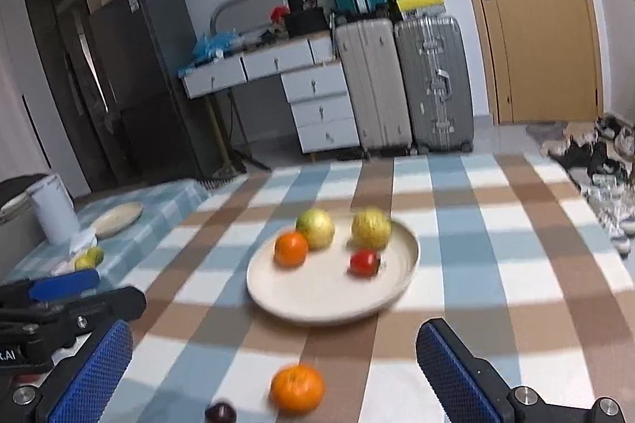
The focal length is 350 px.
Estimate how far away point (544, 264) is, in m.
0.294
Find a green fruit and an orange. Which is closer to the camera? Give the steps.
Green fruit: at (316, 224), depth ≈ 42.4 cm
Orange: at (297, 387), depth ≈ 24.0 cm
Depths: 24.0 < 42.4
Closer: orange
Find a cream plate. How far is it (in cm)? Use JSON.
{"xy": [319, 293], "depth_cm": 37.1}
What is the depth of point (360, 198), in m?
0.547
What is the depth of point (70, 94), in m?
2.407
